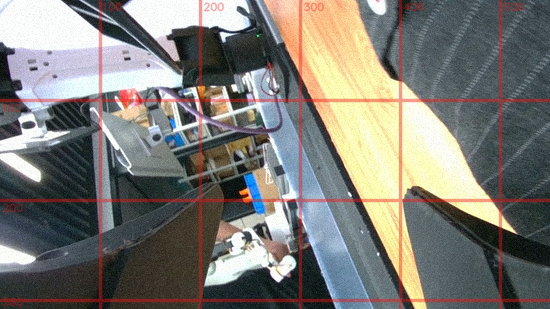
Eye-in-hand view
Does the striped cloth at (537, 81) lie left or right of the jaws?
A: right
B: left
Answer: A
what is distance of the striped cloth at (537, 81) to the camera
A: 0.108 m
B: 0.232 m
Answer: A
